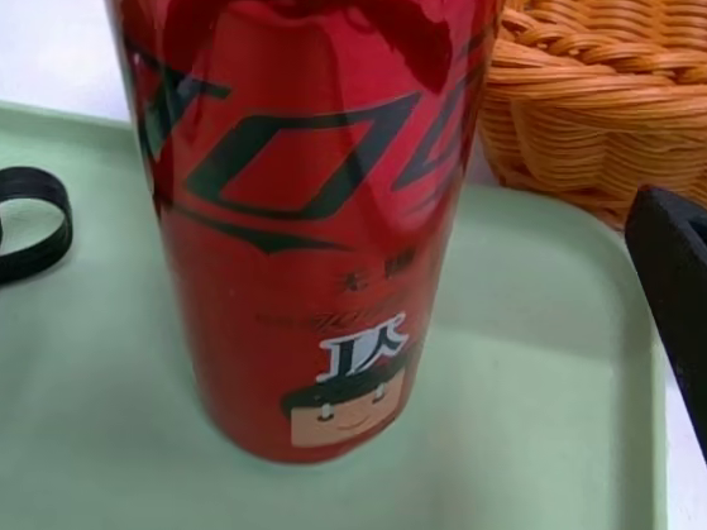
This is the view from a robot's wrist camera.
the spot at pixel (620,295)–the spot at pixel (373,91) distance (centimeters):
15.7
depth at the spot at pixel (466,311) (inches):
9.2
